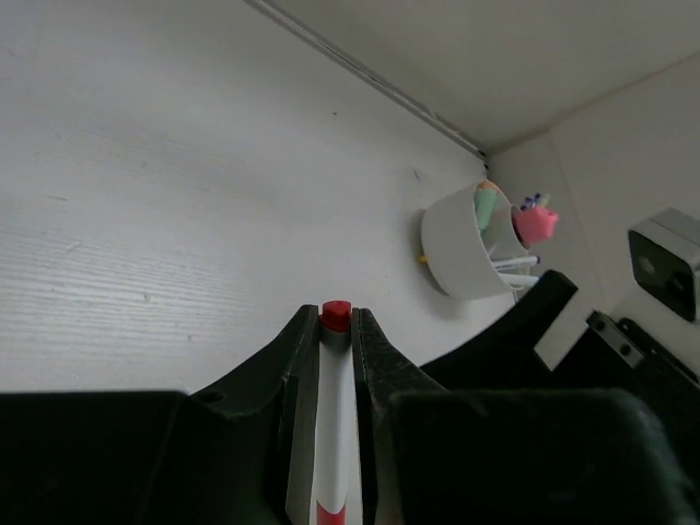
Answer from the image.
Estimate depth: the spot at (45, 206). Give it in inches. 10.2 inches.
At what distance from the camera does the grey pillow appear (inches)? I don't see a grey pillow.
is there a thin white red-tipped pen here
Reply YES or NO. YES.
